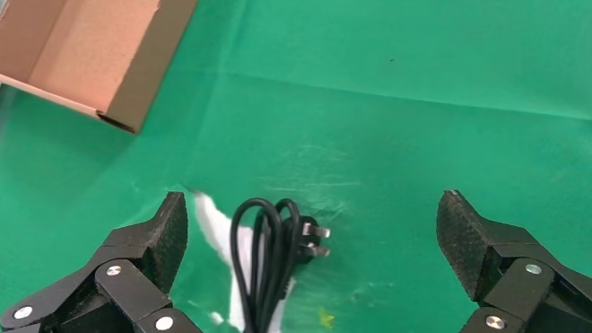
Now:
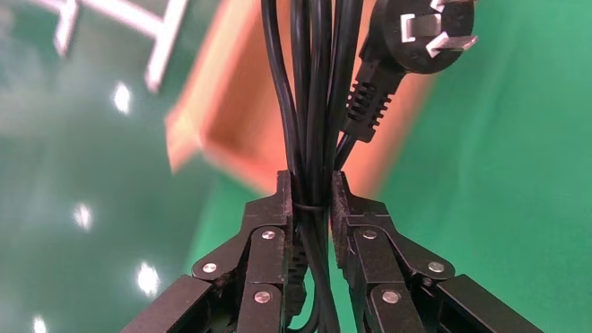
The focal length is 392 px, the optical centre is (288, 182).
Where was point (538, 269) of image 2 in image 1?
[282, 151]
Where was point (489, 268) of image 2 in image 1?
[247, 160]
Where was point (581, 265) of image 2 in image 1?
[311, 140]
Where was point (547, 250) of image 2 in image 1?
[287, 134]
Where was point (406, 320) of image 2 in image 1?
on the gripper
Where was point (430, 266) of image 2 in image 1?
on the gripper
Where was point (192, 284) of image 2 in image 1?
on the gripper
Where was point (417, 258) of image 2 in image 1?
on the gripper
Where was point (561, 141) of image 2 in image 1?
[289, 47]
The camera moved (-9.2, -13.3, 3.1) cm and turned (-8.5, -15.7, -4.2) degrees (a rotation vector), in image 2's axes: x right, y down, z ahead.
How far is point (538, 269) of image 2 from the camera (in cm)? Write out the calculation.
Match in image 1: (282, 151)
Lens distortion: small
With the camera's turn undone = (282, 151) rotated by (8.5, 15.7, 4.2) degrees = (398, 93)
Parallax in y = 93 - 269 = -176 px
Pixels from centre = 93 - 182 = -89 px
Depth = (focal length × move down - pixels from centre × move ahead) / parallax = (392 × (-13.3) - (-89) × 3.1) / (-176) = (-5213.6 - (-275.9)) / (-176) = -4937.7 / (-176) = 28.1 cm
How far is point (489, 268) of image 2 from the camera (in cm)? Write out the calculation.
Match in image 1: (247, 160)
Lens distortion: small
With the camera's turn undone = (247, 160) rotated by (8.5, 15.7, 4.2) degrees = (360, 101)
Parallax in y = 101 - 268 = -167 px
Pixels from centre = 101 - 182 = -81 px
Depth = (focal length × move down - pixels from centre × move ahead) / parallax = (392 × (-13.3) - (-81) × 3.1) / (-167) = (-5213.6 - (-251.1)) / (-167) = -4962.5 / (-167) = 29.7 cm
